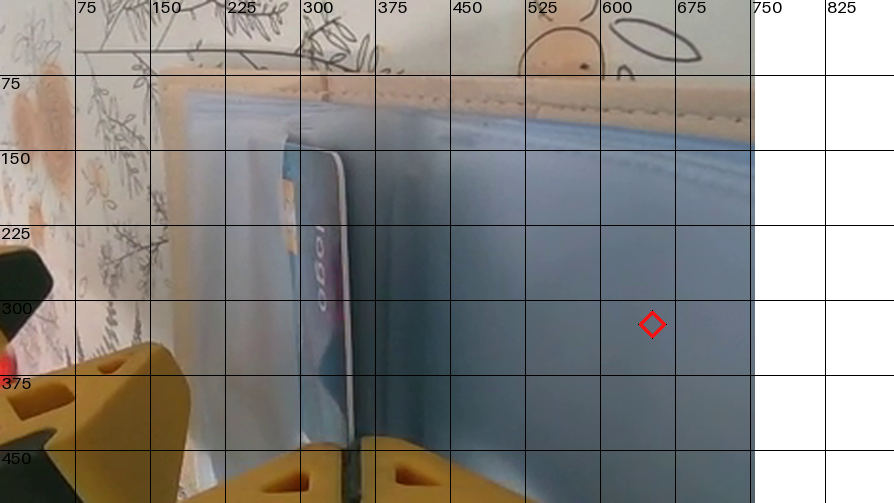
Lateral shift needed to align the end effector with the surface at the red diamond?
Right 3.4 centimetres.
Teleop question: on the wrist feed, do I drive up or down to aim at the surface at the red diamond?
Up.
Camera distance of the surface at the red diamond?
Approx. 8.4 centimetres.
